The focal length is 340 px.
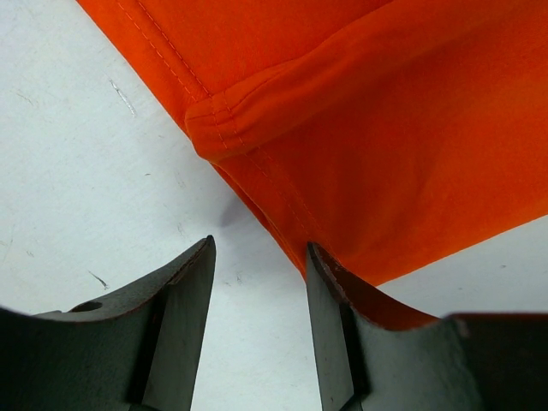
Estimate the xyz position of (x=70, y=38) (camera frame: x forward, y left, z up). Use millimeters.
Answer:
(128, 78, 65)

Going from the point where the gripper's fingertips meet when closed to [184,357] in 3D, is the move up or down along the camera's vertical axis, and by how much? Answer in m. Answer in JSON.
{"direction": "down", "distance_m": 0.028}

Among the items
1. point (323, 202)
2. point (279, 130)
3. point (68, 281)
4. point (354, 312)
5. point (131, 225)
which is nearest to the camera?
point (354, 312)

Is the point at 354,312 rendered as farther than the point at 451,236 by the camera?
No

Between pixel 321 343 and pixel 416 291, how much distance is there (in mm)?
92

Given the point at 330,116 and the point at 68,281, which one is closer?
the point at 330,116

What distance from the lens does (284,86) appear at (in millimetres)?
115

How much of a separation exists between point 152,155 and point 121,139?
1.5 cm

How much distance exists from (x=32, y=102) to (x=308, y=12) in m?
0.12

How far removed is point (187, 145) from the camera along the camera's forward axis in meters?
0.14

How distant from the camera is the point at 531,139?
0.13 metres

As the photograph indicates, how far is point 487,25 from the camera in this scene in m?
0.11

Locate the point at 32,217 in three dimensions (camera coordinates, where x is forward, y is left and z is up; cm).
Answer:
(17.0, 12.3, -0.5)

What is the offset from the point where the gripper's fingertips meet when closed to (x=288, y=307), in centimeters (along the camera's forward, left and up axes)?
(3.5, -1.4, -3.7)

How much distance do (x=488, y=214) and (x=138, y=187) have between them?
0.512ft

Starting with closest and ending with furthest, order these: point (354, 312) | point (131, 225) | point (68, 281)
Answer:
point (354, 312) < point (131, 225) < point (68, 281)

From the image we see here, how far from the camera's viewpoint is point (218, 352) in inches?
8.18

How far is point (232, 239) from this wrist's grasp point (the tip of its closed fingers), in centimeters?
2.2

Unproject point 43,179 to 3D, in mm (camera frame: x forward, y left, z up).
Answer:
(159, 110, 14)

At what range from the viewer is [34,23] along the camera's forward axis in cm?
12.6

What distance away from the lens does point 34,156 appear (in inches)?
6.04

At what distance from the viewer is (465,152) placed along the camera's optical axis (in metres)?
0.13

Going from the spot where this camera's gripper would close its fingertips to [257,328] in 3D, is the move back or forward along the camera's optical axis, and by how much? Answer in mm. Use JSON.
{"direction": "forward", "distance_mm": 45}

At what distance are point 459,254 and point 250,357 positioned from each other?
13.4 cm

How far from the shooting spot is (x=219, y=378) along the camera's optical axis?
0.723 feet

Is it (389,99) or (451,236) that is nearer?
(389,99)
